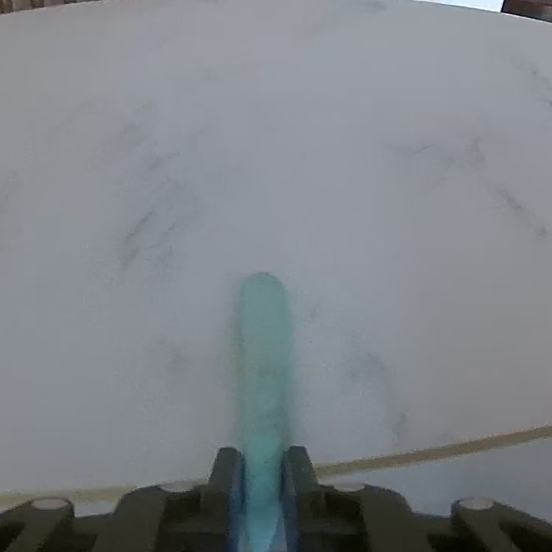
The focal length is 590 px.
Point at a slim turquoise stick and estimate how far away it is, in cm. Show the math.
Position in the image: (263, 386)
Edge pixels: (240, 415), (288, 415)
Apparent size = 288 - 240 = 48 px
True size ≈ 1.4 cm
Depth = focal length × true size / apparent size = 590 × 1.4 / 48 = 17.2 cm
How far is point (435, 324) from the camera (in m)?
0.197
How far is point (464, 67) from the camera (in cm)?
28.3
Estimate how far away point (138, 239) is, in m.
0.211
